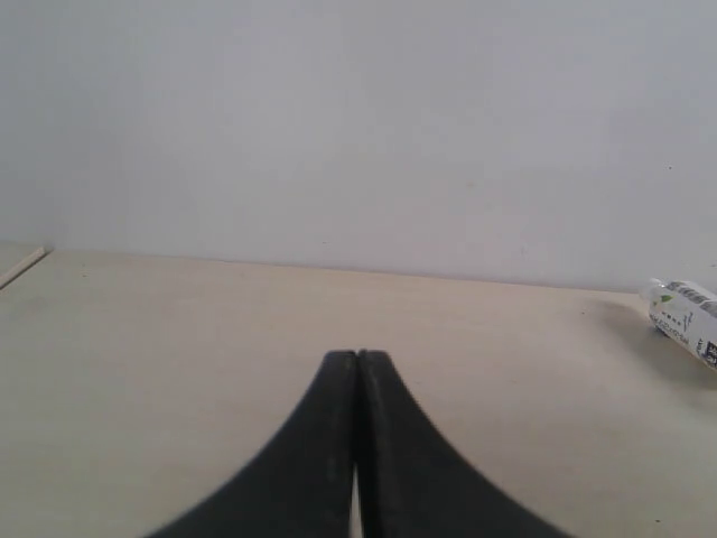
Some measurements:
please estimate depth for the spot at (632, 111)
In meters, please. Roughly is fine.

roughly 0.62m

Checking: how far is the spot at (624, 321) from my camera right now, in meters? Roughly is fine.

roughly 0.65m

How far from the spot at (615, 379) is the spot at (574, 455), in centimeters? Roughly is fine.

roughly 13cm

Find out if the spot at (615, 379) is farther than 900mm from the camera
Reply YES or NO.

NO

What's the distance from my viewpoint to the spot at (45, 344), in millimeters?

roughly 526mm

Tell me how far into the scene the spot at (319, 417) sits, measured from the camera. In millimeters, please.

roughly 87mm

